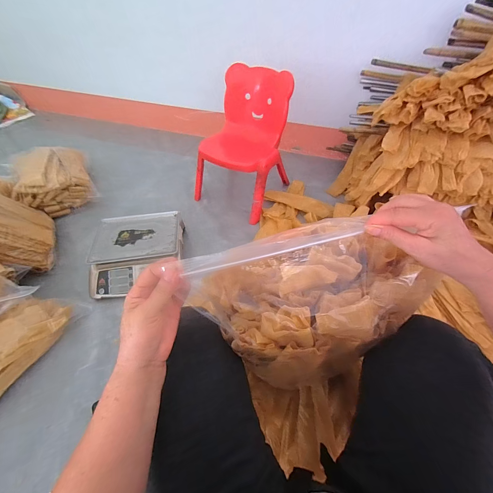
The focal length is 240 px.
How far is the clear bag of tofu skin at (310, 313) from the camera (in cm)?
35.1
